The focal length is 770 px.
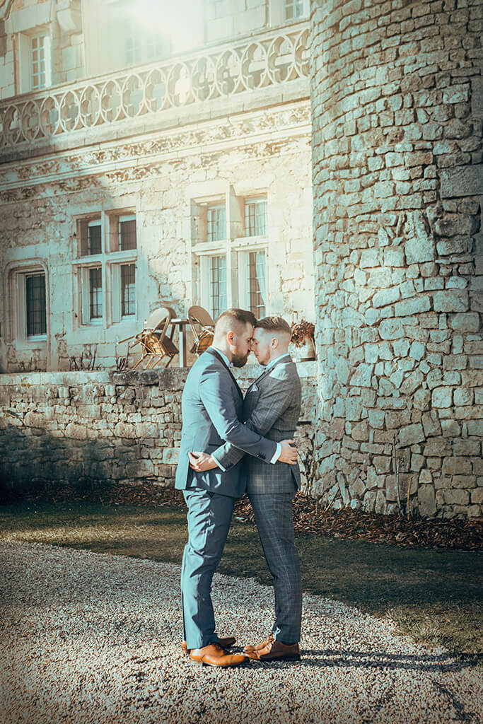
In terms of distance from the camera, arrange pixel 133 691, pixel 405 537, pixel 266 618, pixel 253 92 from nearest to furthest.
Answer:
pixel 133 691 → pixel 266 618 → pixel 405 537 → pixel 253 92

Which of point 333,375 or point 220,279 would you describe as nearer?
point 333,375

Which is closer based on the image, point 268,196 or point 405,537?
point 405,537

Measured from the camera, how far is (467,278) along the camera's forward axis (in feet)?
24.0

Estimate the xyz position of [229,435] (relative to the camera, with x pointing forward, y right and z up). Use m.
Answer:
(3.75, -0.06, -0.36)

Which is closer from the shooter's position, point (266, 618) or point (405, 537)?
point (266, 618)

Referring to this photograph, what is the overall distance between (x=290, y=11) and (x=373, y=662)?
1052 centimetres

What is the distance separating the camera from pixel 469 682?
358cm

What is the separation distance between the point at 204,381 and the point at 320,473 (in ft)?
15.7

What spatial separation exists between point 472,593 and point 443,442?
236cm

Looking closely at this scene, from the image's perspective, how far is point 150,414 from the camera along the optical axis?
1014cm

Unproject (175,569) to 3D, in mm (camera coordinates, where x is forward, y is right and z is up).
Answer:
(5914, -511, -1594)

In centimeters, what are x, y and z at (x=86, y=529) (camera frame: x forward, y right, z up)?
(779, -157, -170)

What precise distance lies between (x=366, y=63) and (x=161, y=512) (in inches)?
210

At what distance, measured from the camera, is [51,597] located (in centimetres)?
513

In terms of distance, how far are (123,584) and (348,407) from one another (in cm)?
340

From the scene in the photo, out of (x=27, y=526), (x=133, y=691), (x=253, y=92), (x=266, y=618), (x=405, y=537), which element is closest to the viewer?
(x=133, y=691)

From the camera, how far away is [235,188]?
1178cm

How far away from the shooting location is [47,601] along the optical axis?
16.5 feet

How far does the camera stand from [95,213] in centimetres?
1330

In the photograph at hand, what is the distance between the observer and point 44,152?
43.9 feet

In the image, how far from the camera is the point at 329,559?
20.4 ft

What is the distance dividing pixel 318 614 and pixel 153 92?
1017 cm
